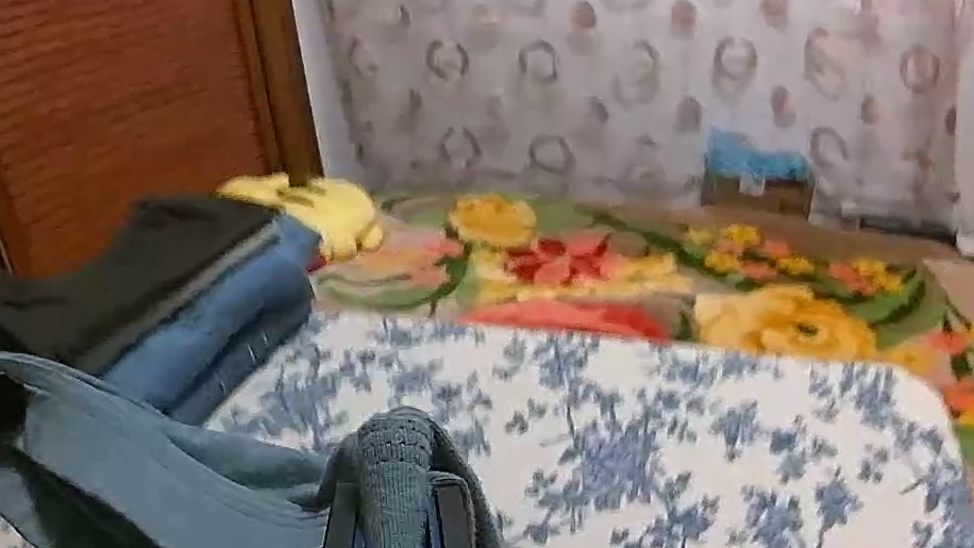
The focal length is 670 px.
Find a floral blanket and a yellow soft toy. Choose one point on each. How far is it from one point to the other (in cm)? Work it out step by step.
Floral blanket: pixel (769, 301), depth ≈ 98.7 cm
Yellow soft toy: pixel (337, 210), depth ≈ 129.2 cm
Gap in the image plane ≈ 75.8 cm
Depth gap = 129.2 - 98.7 = 30.5 cm
Total distance = sqrt(gap in the image plane^2 + depth gap^2) = sqrt(75.8^2 + 30.5^2) = 81.7 cm
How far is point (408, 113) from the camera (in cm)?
220.7
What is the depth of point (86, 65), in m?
0.935
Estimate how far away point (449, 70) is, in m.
2.068
